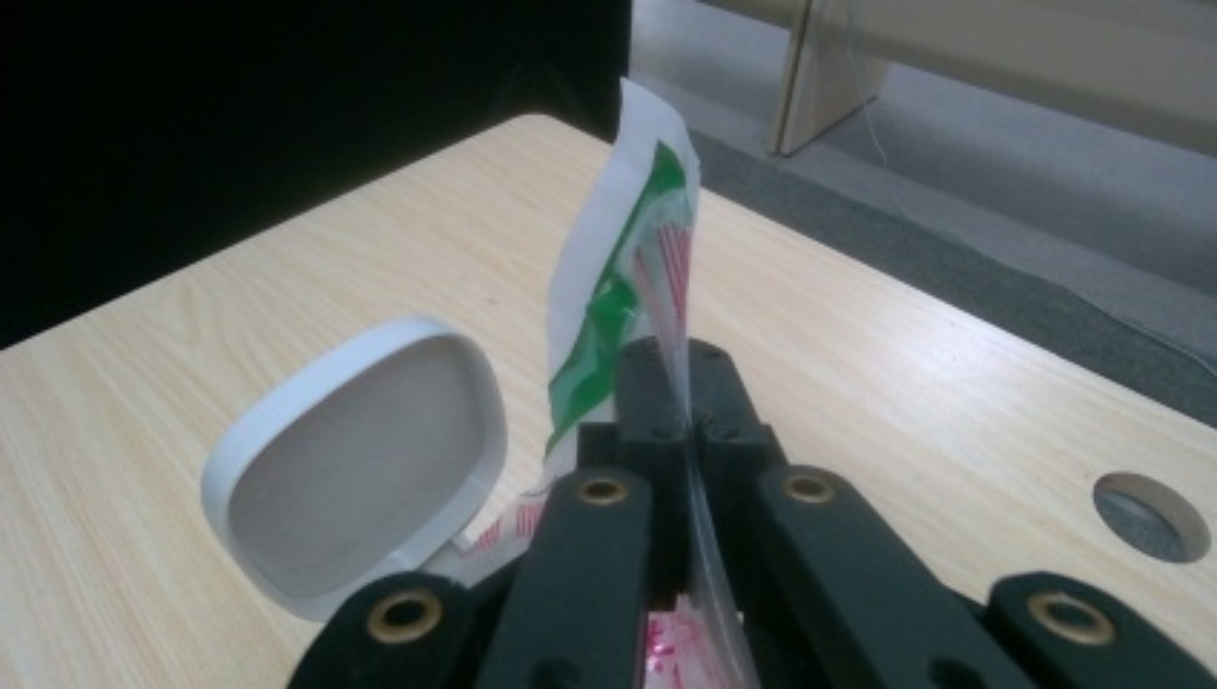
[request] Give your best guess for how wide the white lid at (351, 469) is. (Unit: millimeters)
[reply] 74 millimeters
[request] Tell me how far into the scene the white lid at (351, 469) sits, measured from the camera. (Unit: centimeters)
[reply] 15.3 centimeters
